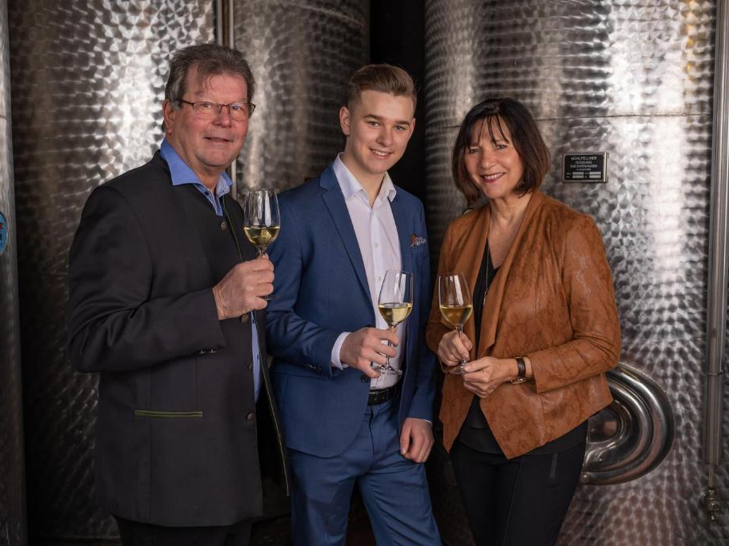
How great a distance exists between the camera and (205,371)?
189cm

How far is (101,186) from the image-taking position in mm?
1849

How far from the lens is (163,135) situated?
326cm

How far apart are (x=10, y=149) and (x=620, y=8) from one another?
237 centimetres

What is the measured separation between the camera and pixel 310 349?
2146 millimetres

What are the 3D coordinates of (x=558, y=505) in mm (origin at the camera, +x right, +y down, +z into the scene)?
(558, 668, 2123)

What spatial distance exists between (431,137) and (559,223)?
4.74 feet

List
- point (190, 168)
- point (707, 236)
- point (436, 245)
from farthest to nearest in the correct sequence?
point (436, 245), point (707, 236), point (190, 168)

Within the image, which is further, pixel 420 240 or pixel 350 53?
pixel 350 53

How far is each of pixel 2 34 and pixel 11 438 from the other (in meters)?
1.45

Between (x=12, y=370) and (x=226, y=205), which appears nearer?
(x=226, y=205)

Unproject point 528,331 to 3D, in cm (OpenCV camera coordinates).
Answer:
(47, 17, 212)

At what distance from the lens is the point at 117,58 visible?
3202 millimetres

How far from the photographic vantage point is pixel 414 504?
7.77 ft

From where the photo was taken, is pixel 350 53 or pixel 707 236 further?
pixel 350 53

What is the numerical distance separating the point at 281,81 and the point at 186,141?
5.41 ft

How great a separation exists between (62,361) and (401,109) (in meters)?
2.02

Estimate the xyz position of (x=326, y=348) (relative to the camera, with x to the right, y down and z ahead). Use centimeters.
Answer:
(-11, 22, 212)

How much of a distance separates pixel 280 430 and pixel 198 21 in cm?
202

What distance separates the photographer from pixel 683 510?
299 cm

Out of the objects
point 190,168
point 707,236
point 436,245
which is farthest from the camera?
point 436,245

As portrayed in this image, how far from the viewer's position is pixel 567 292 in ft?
6.93

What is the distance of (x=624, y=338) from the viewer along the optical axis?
2.99 meters
